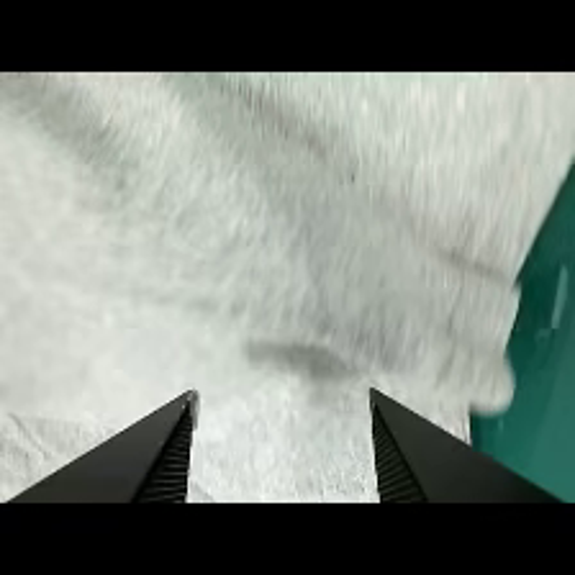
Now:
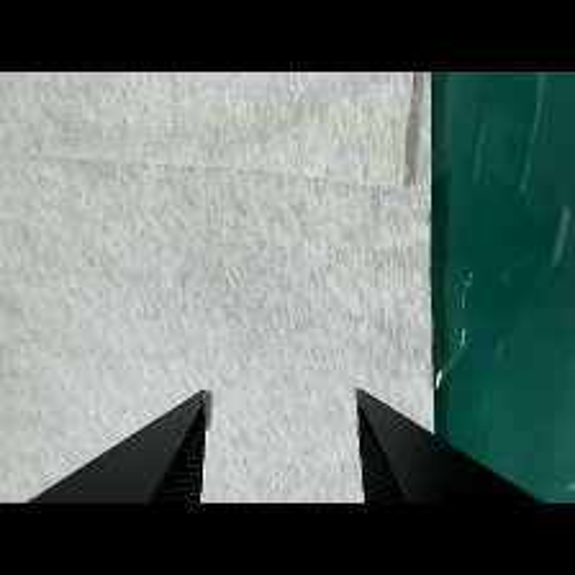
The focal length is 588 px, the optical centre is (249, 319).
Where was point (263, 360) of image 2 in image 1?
out of view
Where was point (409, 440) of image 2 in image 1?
on the gripper
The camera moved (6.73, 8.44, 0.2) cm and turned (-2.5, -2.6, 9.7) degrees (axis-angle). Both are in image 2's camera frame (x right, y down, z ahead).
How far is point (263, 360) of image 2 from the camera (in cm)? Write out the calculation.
Match in image 1: out of view, so can't triangulate
Estimated depth ≈ 28.2 cm
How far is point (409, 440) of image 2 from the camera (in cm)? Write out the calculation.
Match in image 1: it moves with the camera, so can't triangulate
Estimated depth ≈ 13.6 cm
